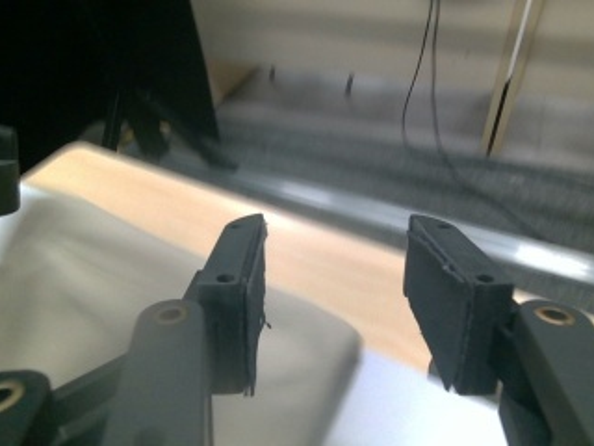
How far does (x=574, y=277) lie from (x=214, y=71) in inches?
57.69

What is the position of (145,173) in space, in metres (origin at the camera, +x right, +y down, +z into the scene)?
(-0.181, -0.059, 0.482)

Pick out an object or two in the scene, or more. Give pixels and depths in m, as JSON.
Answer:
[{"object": "bare wooden strip", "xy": [325, 259], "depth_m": 0.361}, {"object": "fabric", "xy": [138, 298], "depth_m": 0.329}]

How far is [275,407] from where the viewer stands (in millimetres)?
254

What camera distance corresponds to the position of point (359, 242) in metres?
0.367

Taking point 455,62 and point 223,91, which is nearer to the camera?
point 455,62

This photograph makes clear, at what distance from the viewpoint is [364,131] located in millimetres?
1517

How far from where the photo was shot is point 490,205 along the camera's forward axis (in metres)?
1.197

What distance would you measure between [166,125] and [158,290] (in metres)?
1.233

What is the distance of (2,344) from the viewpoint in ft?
1.034

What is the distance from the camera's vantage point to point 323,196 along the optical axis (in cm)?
132.3

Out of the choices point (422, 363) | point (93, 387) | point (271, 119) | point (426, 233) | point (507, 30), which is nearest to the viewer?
point (93, 387)

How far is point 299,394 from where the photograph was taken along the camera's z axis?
259mm

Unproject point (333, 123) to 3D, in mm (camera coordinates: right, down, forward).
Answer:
(141, -388, 1576)

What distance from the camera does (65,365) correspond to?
11.48 inches

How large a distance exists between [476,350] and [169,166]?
158.2cm

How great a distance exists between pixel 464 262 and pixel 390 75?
1.341 m

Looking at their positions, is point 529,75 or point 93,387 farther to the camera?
point 529,75
